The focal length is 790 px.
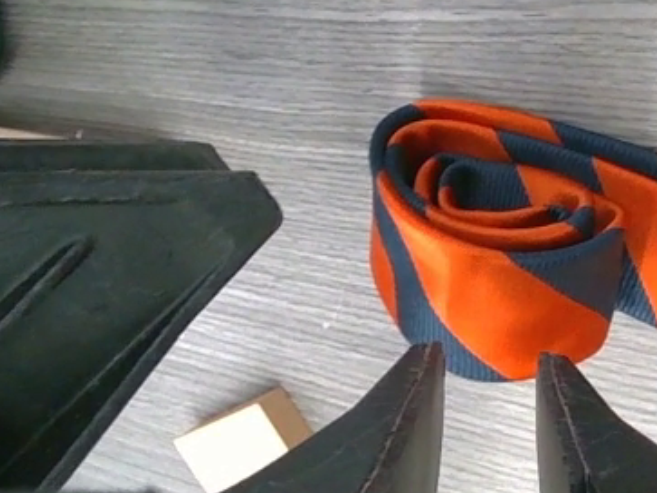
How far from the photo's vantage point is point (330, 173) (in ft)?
0.745

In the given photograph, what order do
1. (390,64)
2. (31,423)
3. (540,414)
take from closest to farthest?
(540,414)
(31,423)
(390,64)

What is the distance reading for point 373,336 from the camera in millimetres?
240

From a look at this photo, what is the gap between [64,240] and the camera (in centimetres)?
14.8

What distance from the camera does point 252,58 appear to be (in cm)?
22.9

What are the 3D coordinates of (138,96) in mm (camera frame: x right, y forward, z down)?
(-56, 258, -45)

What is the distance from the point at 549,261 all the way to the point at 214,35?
126 mm

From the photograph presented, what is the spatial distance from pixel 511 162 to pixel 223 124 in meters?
0.094

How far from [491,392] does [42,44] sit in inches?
7.04

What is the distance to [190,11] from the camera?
23.5cm

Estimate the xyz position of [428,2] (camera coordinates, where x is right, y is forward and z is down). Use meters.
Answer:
(0.025, 0.192, -0.059)

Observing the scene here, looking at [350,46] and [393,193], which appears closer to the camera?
[393,193]

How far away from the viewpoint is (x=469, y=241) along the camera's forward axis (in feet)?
0.519

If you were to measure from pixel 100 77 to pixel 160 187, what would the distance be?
124mm

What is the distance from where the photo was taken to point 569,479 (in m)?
0.083

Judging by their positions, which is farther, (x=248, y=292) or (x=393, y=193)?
(x=248, y=292)

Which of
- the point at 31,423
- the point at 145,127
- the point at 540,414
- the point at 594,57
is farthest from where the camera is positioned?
the point at 145,127

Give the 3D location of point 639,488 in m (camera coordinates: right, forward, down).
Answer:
(0.032, 0.075, 0.025)

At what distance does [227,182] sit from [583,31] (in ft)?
0.280

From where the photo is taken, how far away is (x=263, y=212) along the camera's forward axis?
6.48 inches

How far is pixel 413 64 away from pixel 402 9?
13 millimetres

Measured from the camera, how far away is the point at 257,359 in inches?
10.73
